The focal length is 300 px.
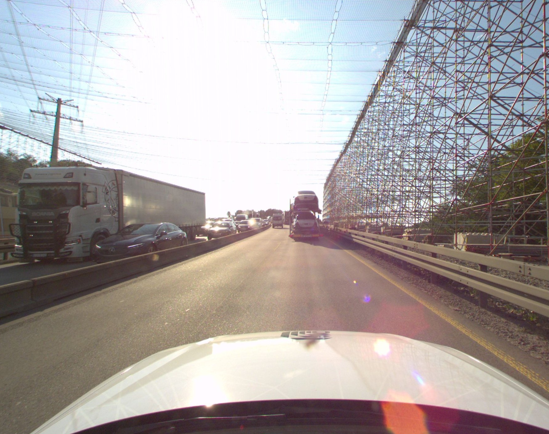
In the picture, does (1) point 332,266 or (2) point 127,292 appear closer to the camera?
(2) point 127,292

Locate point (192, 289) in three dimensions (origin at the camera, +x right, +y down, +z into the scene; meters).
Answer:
(-1.80, 1.60, 6.91)

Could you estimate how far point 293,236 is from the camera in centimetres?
2157

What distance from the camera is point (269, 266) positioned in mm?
10049

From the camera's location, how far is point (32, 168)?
12529 millimetres

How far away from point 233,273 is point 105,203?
809cm

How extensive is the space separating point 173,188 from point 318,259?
13.3 metres

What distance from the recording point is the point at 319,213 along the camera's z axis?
2411 cm

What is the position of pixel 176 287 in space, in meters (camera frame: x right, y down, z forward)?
(-2.21, 1.59, 7.12)

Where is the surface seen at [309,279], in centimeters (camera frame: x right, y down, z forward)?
(92, 157, 764)

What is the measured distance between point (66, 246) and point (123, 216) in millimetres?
3233

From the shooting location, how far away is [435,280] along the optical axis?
6.85m

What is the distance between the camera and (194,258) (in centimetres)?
1255

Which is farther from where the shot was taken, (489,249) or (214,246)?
(214,246)

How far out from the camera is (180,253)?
12607mm

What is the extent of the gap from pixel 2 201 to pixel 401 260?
79122 mm

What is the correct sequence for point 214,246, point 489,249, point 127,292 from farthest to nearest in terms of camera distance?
point 214,246
point 489,249
point 127,292

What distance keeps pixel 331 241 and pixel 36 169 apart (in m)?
15.6

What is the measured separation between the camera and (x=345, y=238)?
2093 centimetres

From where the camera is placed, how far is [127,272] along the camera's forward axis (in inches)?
345

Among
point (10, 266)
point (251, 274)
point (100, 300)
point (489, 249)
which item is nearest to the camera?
point (100, 300)

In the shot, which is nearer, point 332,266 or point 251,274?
point 251,274

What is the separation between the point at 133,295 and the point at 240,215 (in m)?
51.5
